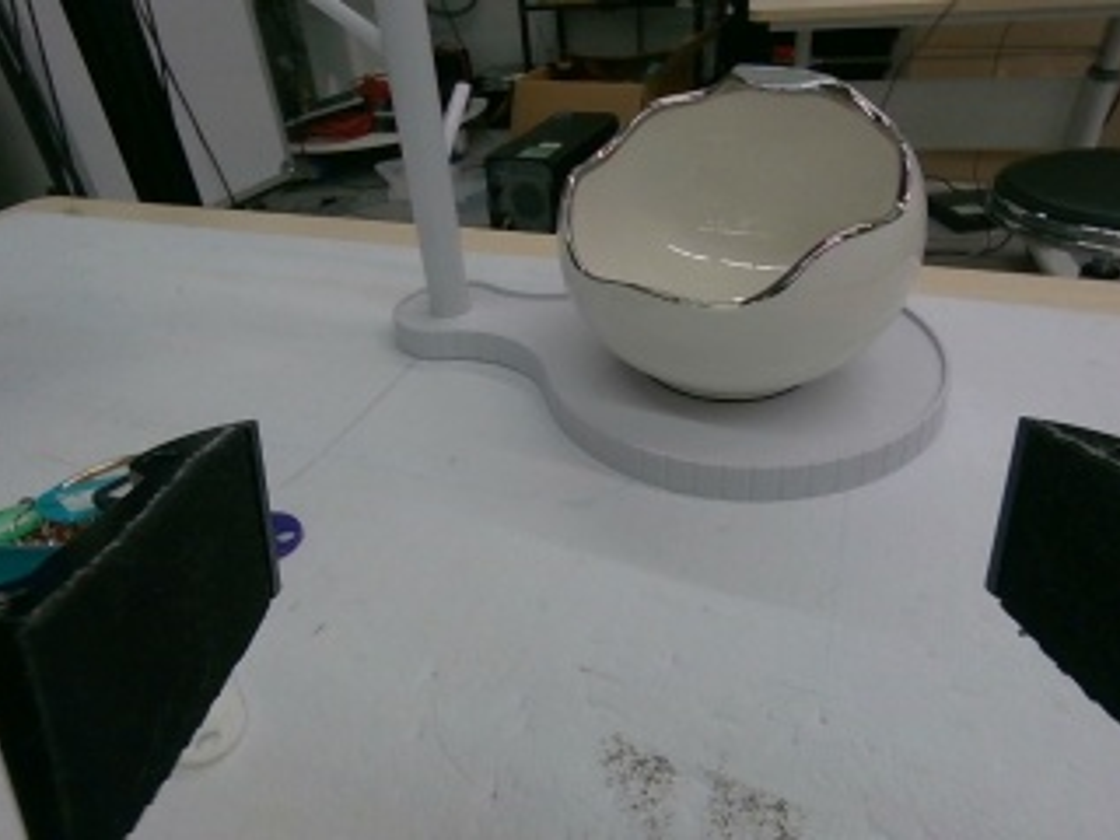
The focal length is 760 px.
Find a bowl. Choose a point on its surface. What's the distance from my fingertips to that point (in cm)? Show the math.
Where the fingertips would meet: at (609, 463), depth ~ 11.2 cm
Bowl: at (743, 239), depth ~ 33.0 cm
Forward = object depth - fingertip depth = 33.0 - 11.2 = 21.8 cm
Right of the fingertips ~ 7.6 cm
Down from the fingertips ~ -8.4 cm
Distance = sqrt(forward**2 + right**2 + down**2) = sqrt(21.8**2 + 7.6**2 + (-8.4)**2) = 24.6 cm
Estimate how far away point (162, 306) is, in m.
0.448
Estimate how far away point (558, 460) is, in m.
0.298
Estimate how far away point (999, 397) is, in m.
0.309
